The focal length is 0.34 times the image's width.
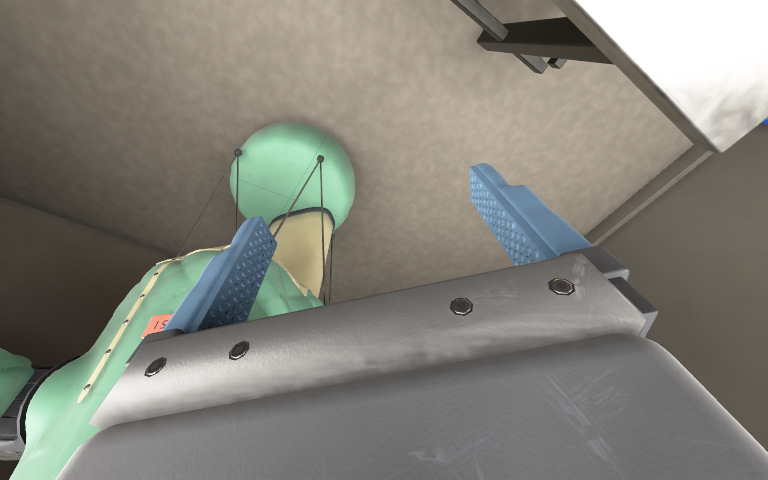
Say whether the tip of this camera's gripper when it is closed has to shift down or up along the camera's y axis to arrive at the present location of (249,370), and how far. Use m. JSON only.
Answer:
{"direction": "down", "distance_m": 0.045}

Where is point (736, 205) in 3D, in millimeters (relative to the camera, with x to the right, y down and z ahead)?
(1440, -141, 1146)

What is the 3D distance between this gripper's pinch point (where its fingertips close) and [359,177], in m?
1.268

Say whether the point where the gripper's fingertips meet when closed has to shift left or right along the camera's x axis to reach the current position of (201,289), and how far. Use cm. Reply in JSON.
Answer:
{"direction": "left", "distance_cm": 6.0}

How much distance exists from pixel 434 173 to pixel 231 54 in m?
0.966

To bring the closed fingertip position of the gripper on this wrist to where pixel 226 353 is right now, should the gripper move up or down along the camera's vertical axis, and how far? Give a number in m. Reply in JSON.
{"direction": "down", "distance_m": 0.043}

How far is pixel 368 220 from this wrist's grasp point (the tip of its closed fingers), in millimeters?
1380

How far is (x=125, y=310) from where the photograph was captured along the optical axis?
1.769ft

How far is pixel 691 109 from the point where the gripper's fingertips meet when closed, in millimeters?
590

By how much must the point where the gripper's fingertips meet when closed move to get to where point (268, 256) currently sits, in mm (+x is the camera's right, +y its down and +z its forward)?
(-52, 26, -4)

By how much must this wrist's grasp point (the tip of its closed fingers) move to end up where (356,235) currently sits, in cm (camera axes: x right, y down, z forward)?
(-14.6, -0.8, 143.1)

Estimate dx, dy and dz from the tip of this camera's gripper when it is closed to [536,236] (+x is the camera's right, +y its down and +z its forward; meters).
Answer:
(0.058, 0.016, -0.061)

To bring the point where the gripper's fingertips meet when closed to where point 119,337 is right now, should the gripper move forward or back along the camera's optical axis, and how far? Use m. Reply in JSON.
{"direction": "forward", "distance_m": 0.325}

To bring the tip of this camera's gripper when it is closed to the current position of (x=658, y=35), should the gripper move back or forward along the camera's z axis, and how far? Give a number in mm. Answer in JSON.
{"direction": "forward", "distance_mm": 225}

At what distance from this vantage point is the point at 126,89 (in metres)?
1.128

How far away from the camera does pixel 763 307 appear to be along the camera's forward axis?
0.981 m

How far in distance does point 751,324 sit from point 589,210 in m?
0.735

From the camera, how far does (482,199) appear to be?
5.06 inches

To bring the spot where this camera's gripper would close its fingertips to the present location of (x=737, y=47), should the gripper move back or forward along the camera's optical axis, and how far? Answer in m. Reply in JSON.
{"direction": "forward", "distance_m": 0.236}

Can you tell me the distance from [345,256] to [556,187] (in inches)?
47.20
